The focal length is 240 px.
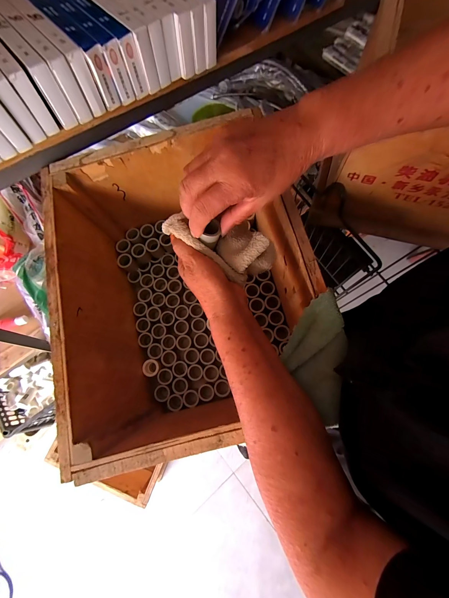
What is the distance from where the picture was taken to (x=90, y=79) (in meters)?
0.318

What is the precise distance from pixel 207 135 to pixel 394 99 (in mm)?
244

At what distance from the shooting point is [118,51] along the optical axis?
312mm

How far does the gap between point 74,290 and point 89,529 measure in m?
1.672

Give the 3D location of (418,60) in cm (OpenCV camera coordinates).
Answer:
(15.4, -18.9, 19.1)

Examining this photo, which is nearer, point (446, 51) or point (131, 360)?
point (446, 51)

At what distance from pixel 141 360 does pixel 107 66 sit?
47.1cm

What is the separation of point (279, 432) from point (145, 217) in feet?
1.554

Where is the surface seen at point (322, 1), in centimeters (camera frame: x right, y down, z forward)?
(18.7, -56.9, 45.9)

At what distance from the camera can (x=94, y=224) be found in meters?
0.446

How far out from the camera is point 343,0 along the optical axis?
48.7cm

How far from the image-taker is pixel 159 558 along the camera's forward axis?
112.7 centimetres

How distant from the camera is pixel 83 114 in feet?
1.123

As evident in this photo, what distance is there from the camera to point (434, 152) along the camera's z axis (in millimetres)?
308

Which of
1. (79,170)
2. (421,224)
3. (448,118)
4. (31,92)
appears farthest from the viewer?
(421,224)

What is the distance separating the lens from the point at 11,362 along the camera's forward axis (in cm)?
68.7

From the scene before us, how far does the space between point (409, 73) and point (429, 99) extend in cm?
2.8

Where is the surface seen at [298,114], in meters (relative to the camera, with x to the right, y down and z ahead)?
(0.063, -0.159, 0.207)

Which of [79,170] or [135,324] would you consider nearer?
[79,170]

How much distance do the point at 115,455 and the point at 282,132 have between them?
0.368m

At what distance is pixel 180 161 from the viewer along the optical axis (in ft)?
1.287

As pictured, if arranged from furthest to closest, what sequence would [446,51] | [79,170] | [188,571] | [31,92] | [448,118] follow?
1. [188,571]
2. [79,170]
3. [31,92]
4. [448,118]
5. [446,51]

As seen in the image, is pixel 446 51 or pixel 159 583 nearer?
pixel 446 51
